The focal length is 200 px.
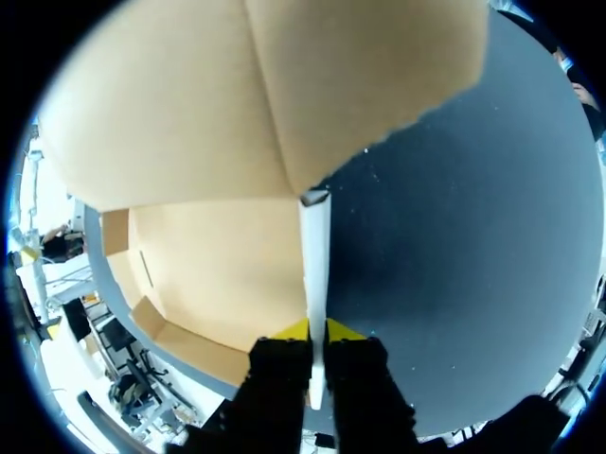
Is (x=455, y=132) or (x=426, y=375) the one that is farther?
(x=426, y=375)

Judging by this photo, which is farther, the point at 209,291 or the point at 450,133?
the point at 209,291

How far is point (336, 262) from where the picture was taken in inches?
4.88

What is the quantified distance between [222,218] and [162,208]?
0.061m

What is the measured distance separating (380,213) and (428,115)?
79 mm

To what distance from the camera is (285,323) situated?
125 mm

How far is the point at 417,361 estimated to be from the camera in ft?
0.399

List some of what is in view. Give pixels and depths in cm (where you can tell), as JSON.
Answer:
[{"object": "lid", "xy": [238, 86]}, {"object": "box floor", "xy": [218, 254], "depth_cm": 11.8}]

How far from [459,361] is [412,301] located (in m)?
0.086

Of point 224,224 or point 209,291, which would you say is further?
point 209,291

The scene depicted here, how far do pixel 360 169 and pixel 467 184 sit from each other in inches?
2.91

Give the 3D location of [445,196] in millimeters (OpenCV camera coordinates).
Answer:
(81, -29, 104)

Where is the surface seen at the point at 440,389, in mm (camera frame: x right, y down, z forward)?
(116, 137, 120)

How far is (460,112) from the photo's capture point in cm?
9.0

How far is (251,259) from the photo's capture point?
114 millimetres

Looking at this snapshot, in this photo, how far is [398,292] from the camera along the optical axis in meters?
0.118

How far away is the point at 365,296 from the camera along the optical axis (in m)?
0.123

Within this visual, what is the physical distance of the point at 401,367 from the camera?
12.5cm
